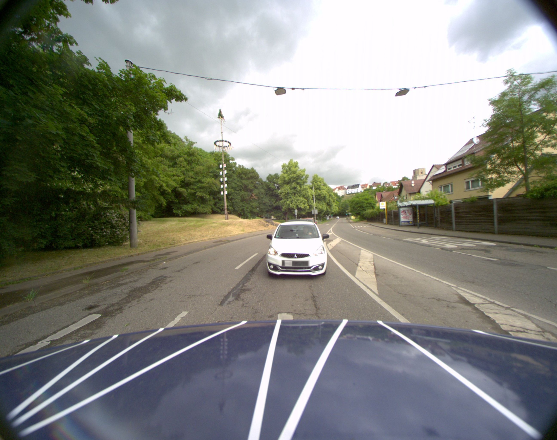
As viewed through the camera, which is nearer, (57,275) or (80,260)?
(57,275)

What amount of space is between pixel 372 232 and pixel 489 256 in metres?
12.8

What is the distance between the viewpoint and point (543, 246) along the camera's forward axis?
7926mm

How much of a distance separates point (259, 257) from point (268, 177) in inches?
2278

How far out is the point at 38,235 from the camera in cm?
614

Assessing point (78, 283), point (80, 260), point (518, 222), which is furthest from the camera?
point (518, 222)

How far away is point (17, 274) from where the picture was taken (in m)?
6.27

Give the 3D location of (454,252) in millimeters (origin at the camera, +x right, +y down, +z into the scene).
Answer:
(7744, 1324, 8673)

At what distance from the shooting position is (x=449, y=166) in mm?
27636

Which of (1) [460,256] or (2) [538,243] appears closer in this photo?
(1) [460,256]

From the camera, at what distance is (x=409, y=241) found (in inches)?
486

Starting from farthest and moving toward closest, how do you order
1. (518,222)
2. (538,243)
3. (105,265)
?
1. (518,222)
2. (538,243)
3. (105,265)

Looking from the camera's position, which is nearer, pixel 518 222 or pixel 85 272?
pixel 85 272

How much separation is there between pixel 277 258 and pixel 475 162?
47.0 feet

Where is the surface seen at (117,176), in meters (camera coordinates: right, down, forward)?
(-5.70, -1.61, 6.89)

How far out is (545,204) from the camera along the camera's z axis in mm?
9086

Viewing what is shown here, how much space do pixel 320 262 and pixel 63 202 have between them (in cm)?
855

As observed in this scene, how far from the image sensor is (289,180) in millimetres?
45272

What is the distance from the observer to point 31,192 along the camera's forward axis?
20.3ft

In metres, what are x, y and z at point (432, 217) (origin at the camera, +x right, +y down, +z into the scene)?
(15.05, -0.43, 19.22)

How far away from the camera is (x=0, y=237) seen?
18.2ft

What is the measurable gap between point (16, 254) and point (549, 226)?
2042cm

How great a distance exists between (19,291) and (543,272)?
14017mm
